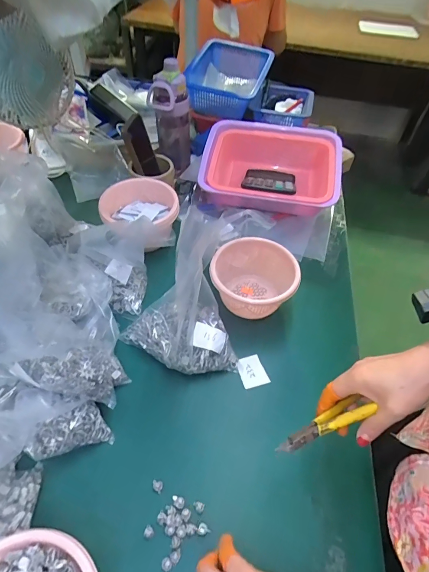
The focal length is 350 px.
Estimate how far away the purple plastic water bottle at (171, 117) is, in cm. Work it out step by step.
Endpoints: (164, 59), (185, 170)
Physical size ≈ 26.1 cm
Size in the image = √((185 - 164)² + (170 - 59)²) = 113 px
Depth = focal length · physical size / size in the image = 350 · 26.1 / 113 = 80.8 cm
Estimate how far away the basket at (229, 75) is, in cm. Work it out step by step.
Endpoints: (183, 72), (268, 72)
Physical size ≈ 23.1 cm
Size in the image = 268 - 183 = 85 px
Depth = focal length · physical size / size in the image = 350 · 23.1 / 85 = 95.1 cm
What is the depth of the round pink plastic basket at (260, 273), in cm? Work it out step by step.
Endpoints: (209, 275), (301, 275)
Physical size ≈ 16.6 cm
Size in the image = 301 - 209 = 92 px
Depth = focal length · physical size / size in the image = 350 · 16.6 / 92 = 63.2 cm
